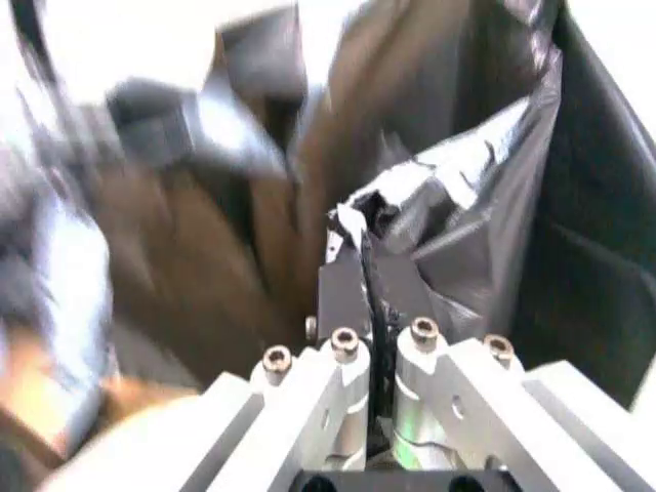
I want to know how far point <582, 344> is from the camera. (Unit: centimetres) 27.2
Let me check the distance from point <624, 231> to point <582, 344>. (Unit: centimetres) 7.8
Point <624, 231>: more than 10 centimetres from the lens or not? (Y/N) Y.
